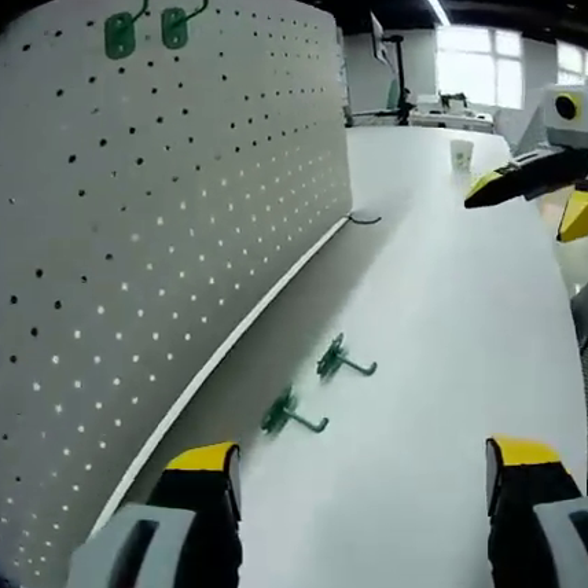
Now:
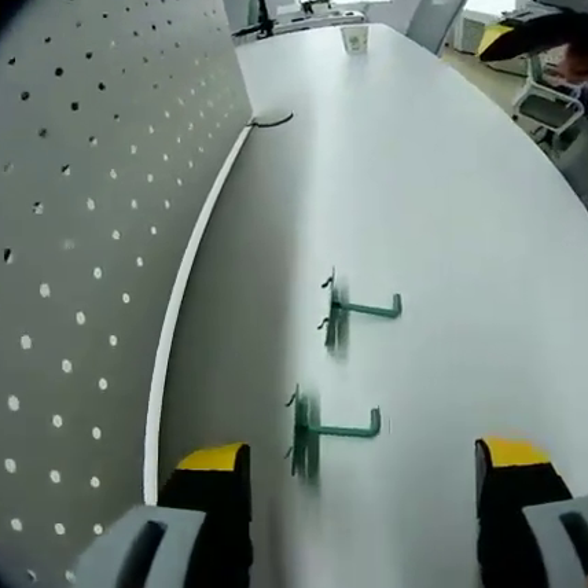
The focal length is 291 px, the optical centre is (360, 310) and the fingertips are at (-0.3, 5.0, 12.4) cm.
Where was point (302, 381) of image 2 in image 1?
[296, 386]
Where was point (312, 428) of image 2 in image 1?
[287, 412]
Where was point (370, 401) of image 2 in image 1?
[326, 413]
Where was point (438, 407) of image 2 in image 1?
[365, 434]
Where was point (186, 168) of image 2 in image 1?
[261, 246]
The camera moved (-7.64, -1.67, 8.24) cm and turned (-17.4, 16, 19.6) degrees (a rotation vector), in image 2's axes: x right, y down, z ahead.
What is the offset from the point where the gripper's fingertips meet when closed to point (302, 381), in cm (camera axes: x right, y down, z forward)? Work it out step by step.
In image 1: (296, 386)
Lens distortion: small
With the camera's turn undone = (296, 386) rotated by (17.4, -16, -19.6) degrees = (226, 332)
Disparity in x = 226 − 302 = -76 px
Pixels from centre = 226 − 360 = -134 px
Depth = (focal length × move right − pixels from centre × move ahead) ÷ disparity = (291 × (-7.64) − (-134) × 8.24) ÷ (-76) = (-2223.24 − (-1104.16)) ÷ (-76) = -1119.08 ÷ (-76) = 14.7 cm
Right of the camera = (x − centre x) × depth ÷ focal length = (302 − 360) × 14.7 ÷ 291 = -2.9 cm
Down from the camera = (y − centre y) × depth ÷ focal length = (381 − 310) × 14.7 ÷ 291 = 3.6 cm
From the fingertips = (right, down, depth) − fingertips = (-2.9, 3.6, 14.7) − (-0.3, 5.0, 12.4) = (-2.6, -1.4, 2.3) cm
Is that point where the fingertips would close? no
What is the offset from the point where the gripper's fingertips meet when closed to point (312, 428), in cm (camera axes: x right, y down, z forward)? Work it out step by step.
In image 1: (287, 412)
Lens distortion: small
With the camera's turn undone = (287, 412) rotated by (17.4, -16, -19.6) degrees = (228, 359)
Disparity in x = 228 − 312 = -84 px
Pixels from centre = 228 − 360 = -132 px
Depth = (focal length × move right − pixels from centre × move ahead) ÷ disparity = (291 × (-7.64) − (-132) × 8.24) ÷ (-84) = (-2223.24 − (-1087.68)) ÷ (-84) = -1135.56 ÷ (-84) = 13.5 cm
Right of the camera ≈ -2.4 cm
Down from the camera ≈ 5.9 cm
From the fingertips = (right, down, depth) − fingertips = (-2.4, 5.9, 13.5) − (-0.3, 5.0, 12.4) = (-2.1, 0.9, 1.1) cm
Is that point where the fingertips would close? maybe
